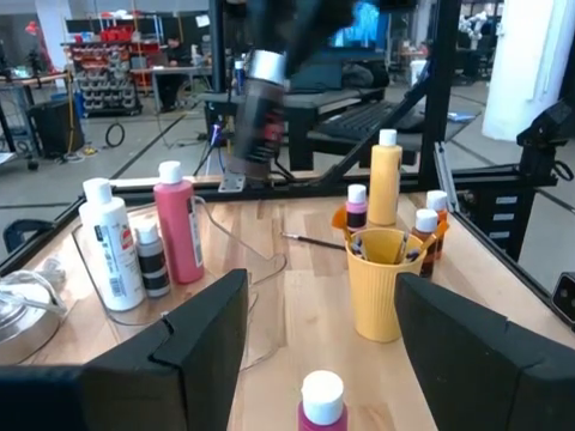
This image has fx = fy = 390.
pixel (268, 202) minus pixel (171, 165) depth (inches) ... 12.3
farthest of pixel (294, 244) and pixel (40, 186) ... pixel (40, 186)
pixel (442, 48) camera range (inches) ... 28.7
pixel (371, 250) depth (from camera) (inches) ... 17.2
